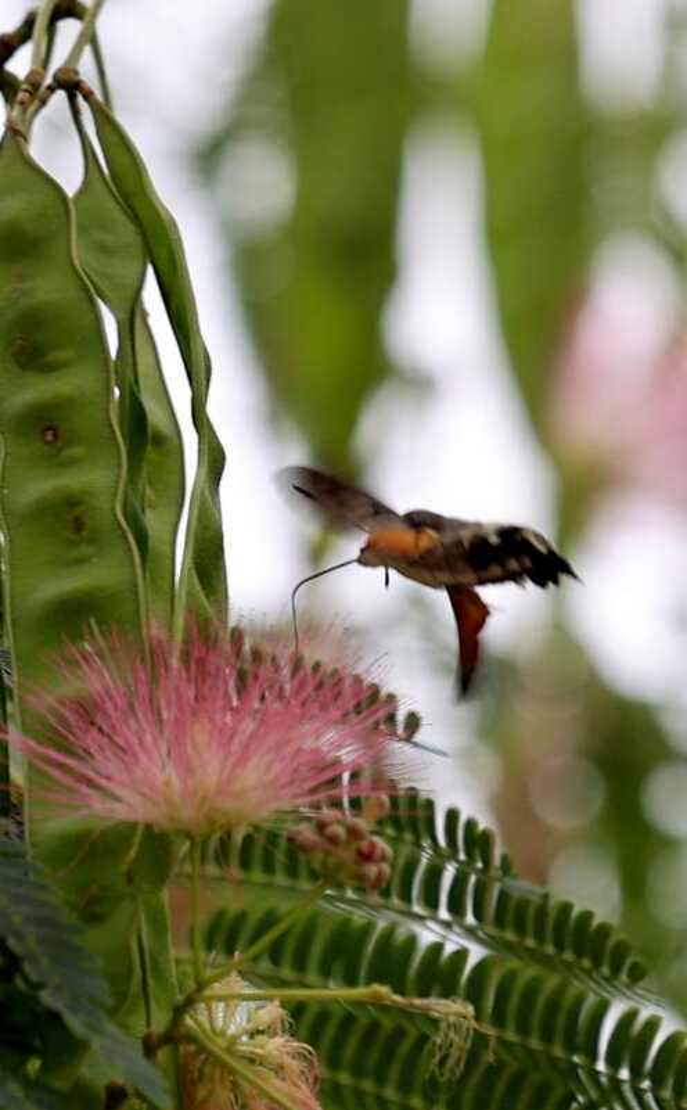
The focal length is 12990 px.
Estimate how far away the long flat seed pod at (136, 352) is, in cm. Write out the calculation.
Edges: (83, 145), (170, 615)
Real size ~ 7.9 cm
Size in pixels = sqrt((170 - 83)**2 + (615 - 145)**2) = 478 px
Depth = focal length * real size / size in pixels = 12990 * 7.9 / 478 = 214.7 cm
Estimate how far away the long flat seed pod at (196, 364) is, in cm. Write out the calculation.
Edges: (118, 122), (216, 615)
Real size ~ 8.3 cm
Size in pixels = sqrt((216 - 118)**2 + (615 - 122)**2) = 503 px
Depth = focal length * real size / size in pixels = 12990 * 8.3 / 503 = 214.3 cm
